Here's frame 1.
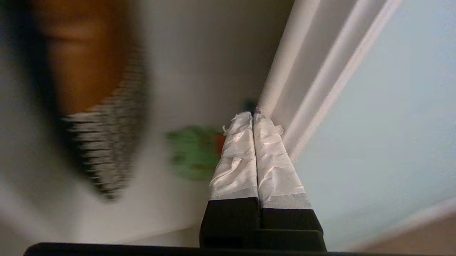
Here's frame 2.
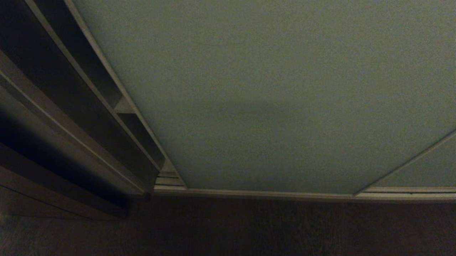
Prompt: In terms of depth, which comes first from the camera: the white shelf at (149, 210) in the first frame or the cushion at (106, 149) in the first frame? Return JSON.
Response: {"value": "cushion"}

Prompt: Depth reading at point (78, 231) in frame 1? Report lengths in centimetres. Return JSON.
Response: {"value_cm": 38.9}

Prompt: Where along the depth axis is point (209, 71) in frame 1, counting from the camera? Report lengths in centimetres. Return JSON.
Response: {"value_cm": 73.0}

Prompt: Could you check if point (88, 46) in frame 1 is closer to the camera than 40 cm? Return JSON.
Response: {"value": true}

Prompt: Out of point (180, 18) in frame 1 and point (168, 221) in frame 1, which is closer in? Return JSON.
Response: {"value": "point (168, 221) in frame 1"}

